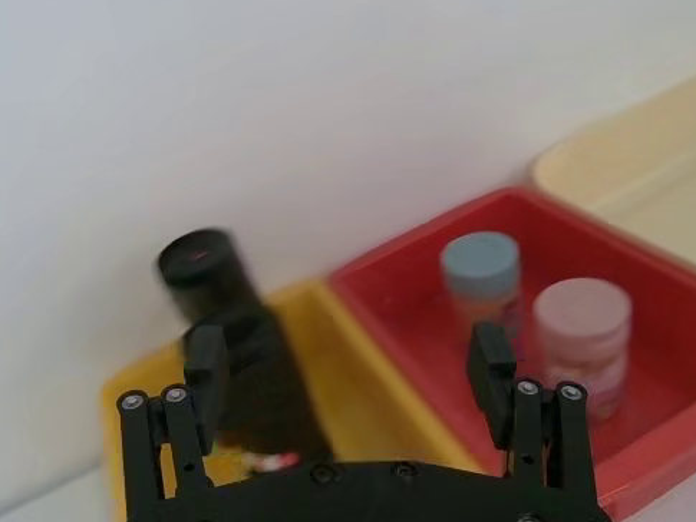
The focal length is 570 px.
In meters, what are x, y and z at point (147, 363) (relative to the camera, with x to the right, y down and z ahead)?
(-0.149, 0.076, 0.414)

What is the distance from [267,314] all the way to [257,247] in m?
0.173

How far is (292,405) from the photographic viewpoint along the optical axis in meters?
0.266

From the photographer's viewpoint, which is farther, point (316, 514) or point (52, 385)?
point (52, 385)

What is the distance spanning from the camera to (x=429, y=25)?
407mm

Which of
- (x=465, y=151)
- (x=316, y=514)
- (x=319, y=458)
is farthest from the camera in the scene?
(x=465, y=151)

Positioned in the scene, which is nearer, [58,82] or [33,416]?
[58,82]

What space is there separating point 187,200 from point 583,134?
0.341 meters

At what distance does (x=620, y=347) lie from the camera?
1.051ft

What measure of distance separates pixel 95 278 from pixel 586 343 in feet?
1.025

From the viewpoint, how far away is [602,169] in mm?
529

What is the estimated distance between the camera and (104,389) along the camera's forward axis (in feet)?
1.329

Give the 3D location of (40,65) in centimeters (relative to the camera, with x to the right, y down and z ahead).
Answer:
(-17.4, -11.1, 31.9)

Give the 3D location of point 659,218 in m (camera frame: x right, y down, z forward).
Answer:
(0.278, -0.038, 0.510)

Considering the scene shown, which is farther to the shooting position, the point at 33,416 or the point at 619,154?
the point at 619,154

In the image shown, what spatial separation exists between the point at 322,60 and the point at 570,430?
0.315 meters

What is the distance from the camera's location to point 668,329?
371mm

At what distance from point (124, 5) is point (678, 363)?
1.341ft

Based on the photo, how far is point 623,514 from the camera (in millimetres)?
295

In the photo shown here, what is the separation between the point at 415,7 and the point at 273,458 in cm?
30.9

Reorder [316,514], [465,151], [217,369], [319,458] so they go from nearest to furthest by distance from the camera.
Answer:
[316,514] < [217,369] < [319,458] < [465,151]

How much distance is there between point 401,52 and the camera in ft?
1.343

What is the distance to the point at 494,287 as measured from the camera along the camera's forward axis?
37.7 centimetres
